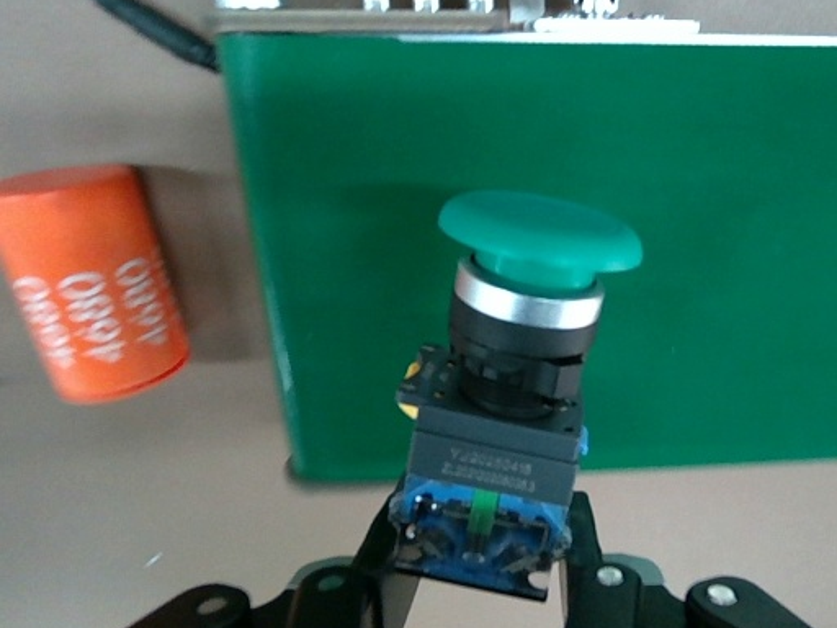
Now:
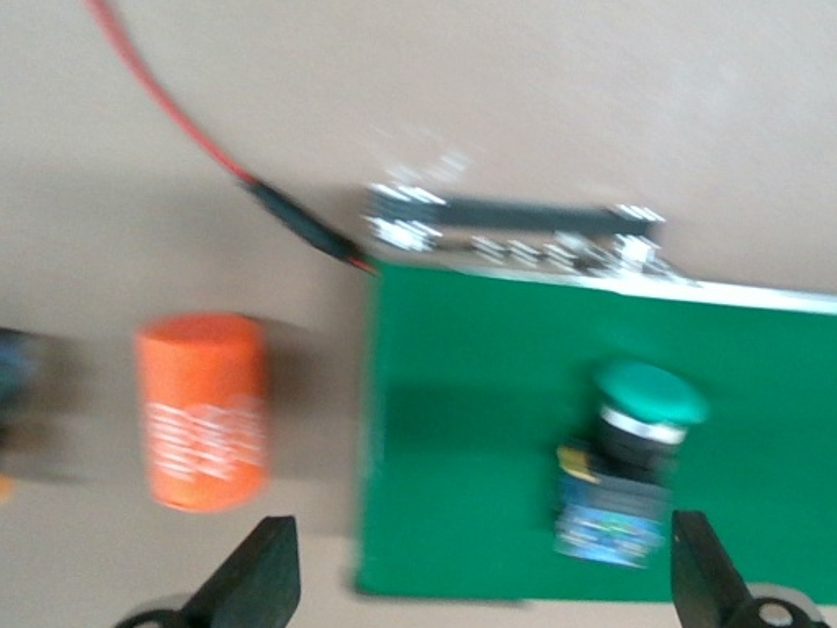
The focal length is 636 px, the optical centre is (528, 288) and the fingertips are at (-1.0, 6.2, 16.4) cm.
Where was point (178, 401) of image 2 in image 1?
[46, 274]
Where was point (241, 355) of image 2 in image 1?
[114, 210]
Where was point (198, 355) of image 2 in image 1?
[59, 216]
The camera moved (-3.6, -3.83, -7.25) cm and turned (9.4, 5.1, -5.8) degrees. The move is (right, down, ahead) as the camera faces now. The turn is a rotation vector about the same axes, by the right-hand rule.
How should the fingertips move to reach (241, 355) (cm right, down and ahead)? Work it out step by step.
Same point in image 1: (114, 210)
Lens distortion: small
Without the rotation = (114, 210) rotated by (-9.4, -5.1, 5.8) degrees = (40, 266)
Disparity in x = 40 - 241 = -201 px
Pixels from centre = 40 - 528 = -488 px
Depth = (focal length * move right - pixels from centre * move ahead) / disparity = (636 * (-3.6) - (-488) * (-7.25)) / (-201) = (-2289.6 - 3538) / (-201) = -5827.6 / (-201) = 29.0 cm
Right of the camera = (x - centre x) * depth / focal length = (241 - 528) * 29.0 / 636 = -13.1 cm
Down from the camera = (y - centre y) * depth / focal length = (355 - 288) * 29.0 / 636 = 3.1 cm
Offset = (right, down, depth) - fingertips = (-13.1, 3.1, 29.0) - (-1.0, 6.2, 16.4) = (-12.1, -3.1, 12.6) cm
If I closed now, would that point be between the fingertips? no
